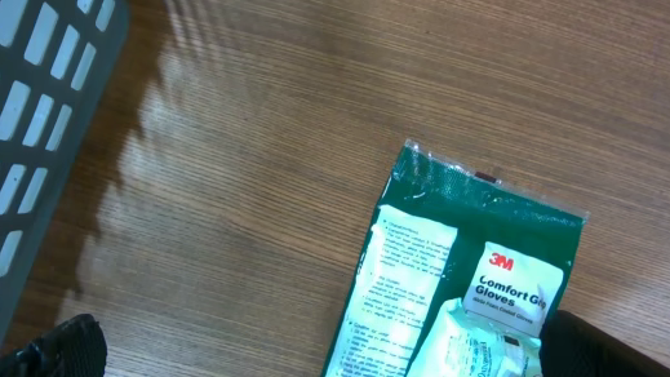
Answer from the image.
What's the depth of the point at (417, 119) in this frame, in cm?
Somewhere near 29.3 cm.
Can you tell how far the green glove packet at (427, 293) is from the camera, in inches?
Looks like 10.6 in.
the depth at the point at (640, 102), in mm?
About 304 mm.
